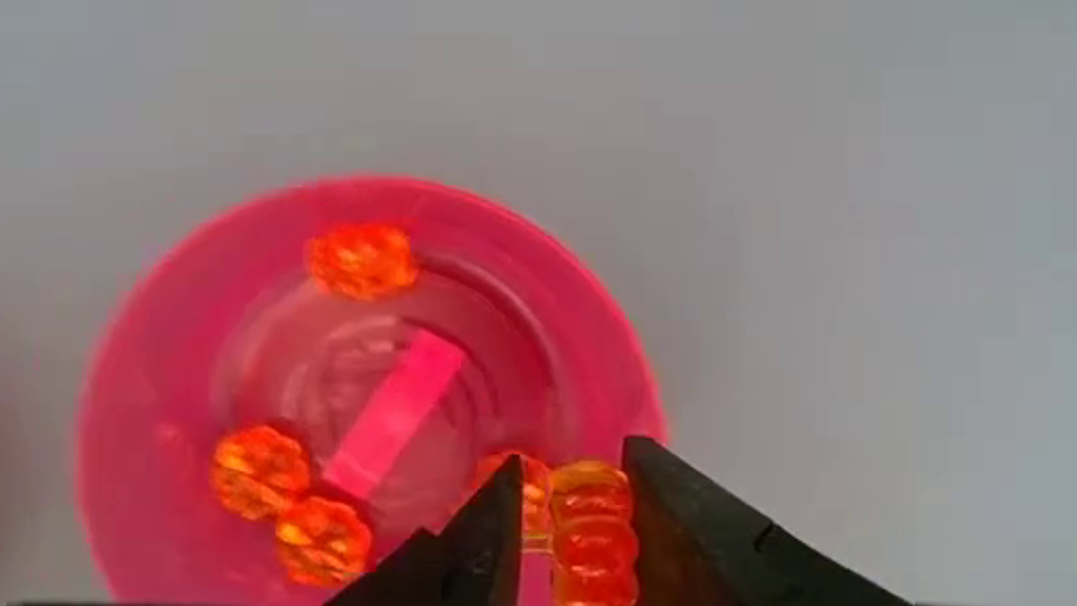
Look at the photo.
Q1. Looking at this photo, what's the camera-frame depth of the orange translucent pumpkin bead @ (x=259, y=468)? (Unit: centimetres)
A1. Looks like 17.2 centimetres.

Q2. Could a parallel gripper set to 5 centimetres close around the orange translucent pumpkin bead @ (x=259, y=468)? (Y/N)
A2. Y

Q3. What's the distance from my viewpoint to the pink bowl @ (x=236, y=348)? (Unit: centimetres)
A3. 16.9 centimetres.

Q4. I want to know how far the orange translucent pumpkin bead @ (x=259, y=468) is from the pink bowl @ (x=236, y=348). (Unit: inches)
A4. They're about 1.2 inches apart.

